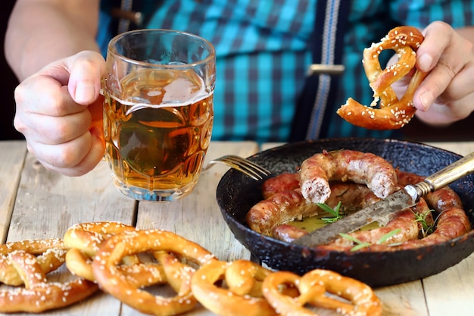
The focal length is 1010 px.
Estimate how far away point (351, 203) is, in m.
0.84
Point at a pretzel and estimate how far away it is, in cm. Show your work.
Location: (384, 82)
Edges: (369, 129), (410, 26)
Span in pixels = √((410 - 369)² + (129 - 26)²) = 111 px
Real span ≈ 9.1 cm
Depth = focal length × real span / span in pixels = 1010 × 9.1 / 111 = 82.8 cm
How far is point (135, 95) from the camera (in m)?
0.79
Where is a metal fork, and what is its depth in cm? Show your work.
Location: (241, 166)
Edges: (210, 161), (270, 173)
Span in pixels = √((270 - 210)² + (173 - 161)²) = 61 px
Real span ≈ 5.2 cm
Depth = focal length × real span / span in pixels = 1010 × 5.2 / 61 = 86.1 cm
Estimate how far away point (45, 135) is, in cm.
80.9
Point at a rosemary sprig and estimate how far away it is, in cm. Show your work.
Location: (368, 244)
Edges: (341, 236), (399, 232)
Span in pixels = √((399 - 341)² + (236 - 232)²) = 58 px
Real span ≈ 4.3 cm
Depth = focal length × real span / span in pixels = 1010 × 4.3 / 58 = 74.9 cm
